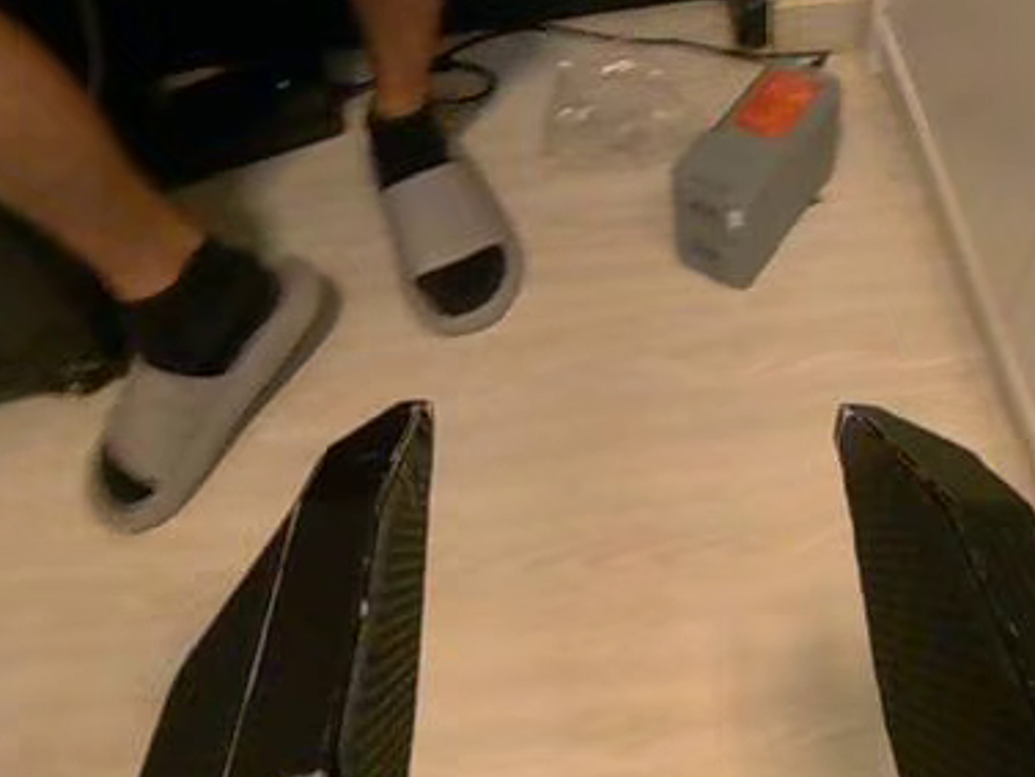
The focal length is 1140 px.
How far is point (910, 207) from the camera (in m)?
1.003
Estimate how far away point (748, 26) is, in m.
1.107
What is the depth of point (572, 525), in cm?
86.4
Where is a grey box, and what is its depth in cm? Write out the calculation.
Position in the image: (759, 174)
Endpoints: (683, 262), (832, 71)
Span in the image = sqrt((832 - 683)^2 + (262 - 71)^2) = 242 px
Physical span ≈ 20.2 cm
Distance = focal length * physical span / span in the image = 1140 * 20.2 / 242 = 95.2 cm
